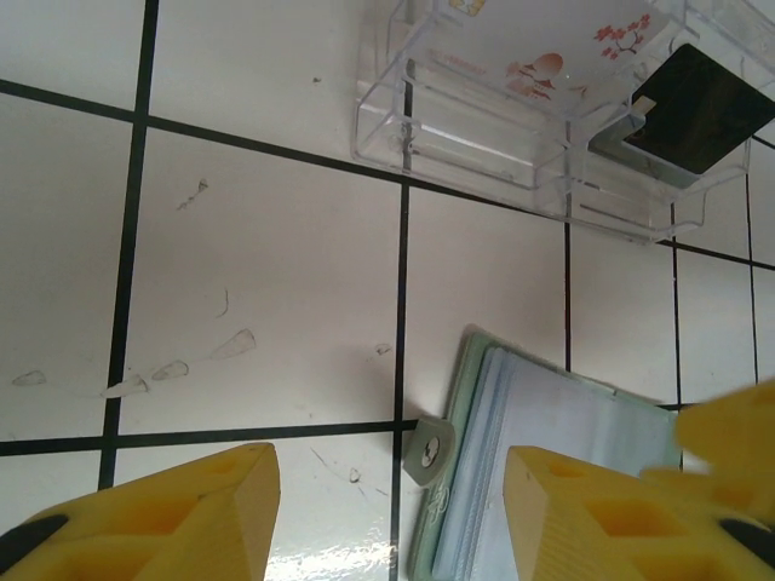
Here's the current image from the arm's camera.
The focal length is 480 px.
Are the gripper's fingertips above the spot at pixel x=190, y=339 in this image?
No.
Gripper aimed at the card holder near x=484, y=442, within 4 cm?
No
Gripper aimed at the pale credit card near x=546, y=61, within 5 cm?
No
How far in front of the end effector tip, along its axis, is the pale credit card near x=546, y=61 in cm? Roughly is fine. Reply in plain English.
About 14 cm along the axis.
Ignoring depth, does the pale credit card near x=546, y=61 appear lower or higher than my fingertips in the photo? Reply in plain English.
In the photo, the pale credit card near x=546, y=61 appears higher than the fingertips.
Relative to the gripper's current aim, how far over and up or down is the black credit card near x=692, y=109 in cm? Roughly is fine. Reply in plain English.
Adjust 13 cm to the right and 5 cm up.
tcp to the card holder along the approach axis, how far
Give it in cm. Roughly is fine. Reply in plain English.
Approximately 8 cm.
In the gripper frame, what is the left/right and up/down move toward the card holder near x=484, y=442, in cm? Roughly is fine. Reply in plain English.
To line the gripper up with the card holder near x=484, y=442 in its own frame, it should move 4 cm to the right and 7 cm down.
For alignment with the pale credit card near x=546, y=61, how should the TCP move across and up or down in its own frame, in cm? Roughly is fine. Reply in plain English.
In the tool frame, pointing the fingers straight at the pale credit card near x=546, y=61 calls for a shift of 6 cm to the right and 7 cm up.
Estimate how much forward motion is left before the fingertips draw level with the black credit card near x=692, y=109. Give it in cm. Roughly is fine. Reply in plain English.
It's 16 cm.
